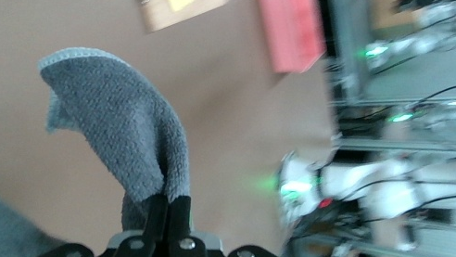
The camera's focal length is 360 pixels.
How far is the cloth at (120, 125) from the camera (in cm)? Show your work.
Physical size: about 8.4 cm
Edges: (47, 56), (188, 190)
Size in the image = sqrt((188 - 47)^2 + (190 - 56)^2) = 195 px
Depth = focal length * physical size / size in the image = 360 * 8.4 / 195 = 15.5 cm
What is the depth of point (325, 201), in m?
1.26
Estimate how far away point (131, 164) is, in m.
0.15
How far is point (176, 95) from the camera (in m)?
0.85
